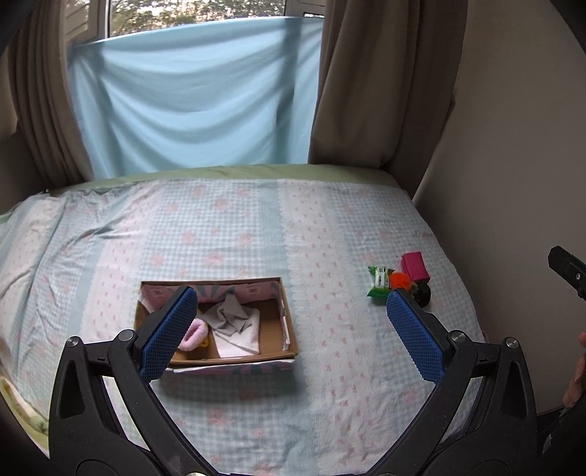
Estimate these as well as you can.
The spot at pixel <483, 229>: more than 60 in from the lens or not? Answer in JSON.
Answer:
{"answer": false}
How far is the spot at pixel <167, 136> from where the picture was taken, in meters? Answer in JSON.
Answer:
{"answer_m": 0.925}
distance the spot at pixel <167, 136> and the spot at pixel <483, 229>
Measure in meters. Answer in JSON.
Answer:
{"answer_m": 1.439}
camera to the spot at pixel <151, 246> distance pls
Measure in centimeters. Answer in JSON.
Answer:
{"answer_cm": 57.7}
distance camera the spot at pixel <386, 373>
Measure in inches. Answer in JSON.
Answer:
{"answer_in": 15.7}
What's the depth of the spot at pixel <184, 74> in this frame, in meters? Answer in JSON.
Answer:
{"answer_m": 0.733}
